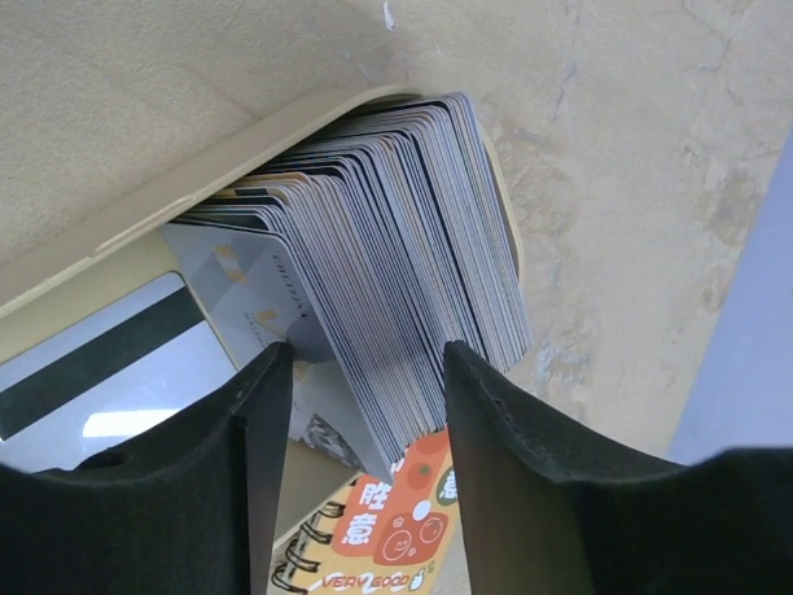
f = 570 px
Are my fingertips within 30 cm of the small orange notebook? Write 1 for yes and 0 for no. 1
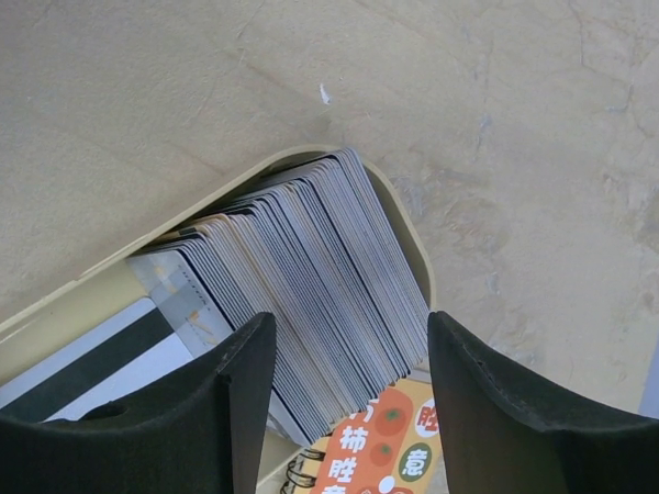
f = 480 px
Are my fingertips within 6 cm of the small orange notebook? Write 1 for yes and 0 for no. 0
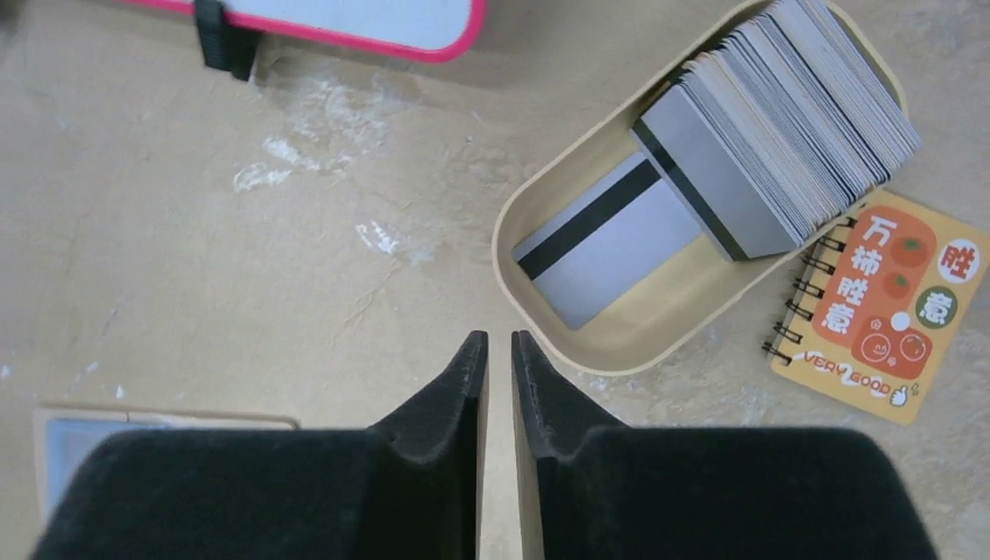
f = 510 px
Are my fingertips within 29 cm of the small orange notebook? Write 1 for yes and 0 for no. 1
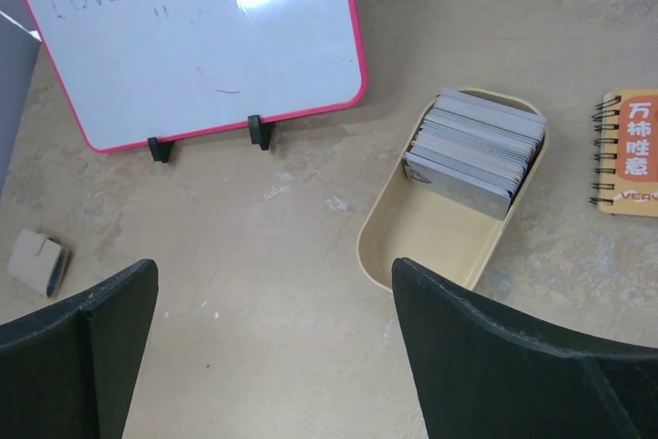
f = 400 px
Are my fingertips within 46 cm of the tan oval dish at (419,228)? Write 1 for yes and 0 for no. 1
